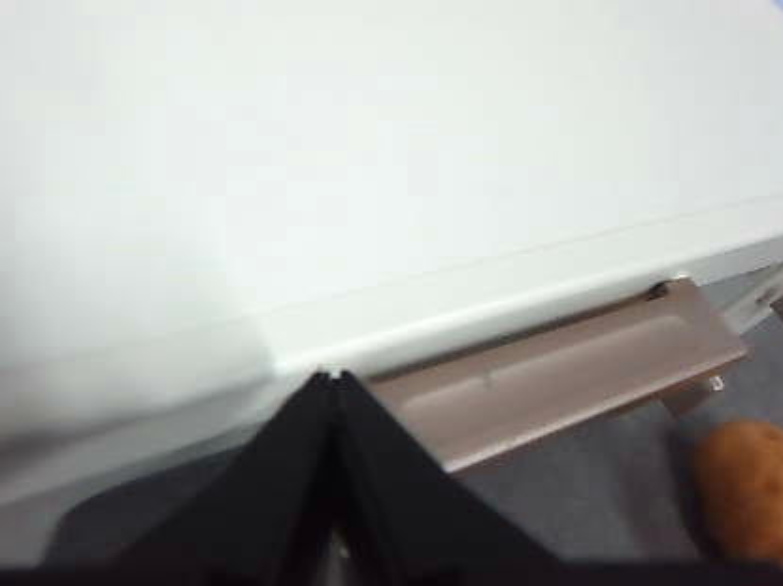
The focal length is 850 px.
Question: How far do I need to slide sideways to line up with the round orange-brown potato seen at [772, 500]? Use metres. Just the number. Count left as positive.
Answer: -0.207

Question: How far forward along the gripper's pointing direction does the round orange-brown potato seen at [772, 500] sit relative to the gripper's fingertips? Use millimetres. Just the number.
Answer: 230

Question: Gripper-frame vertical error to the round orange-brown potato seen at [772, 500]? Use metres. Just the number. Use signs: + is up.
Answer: -0.192

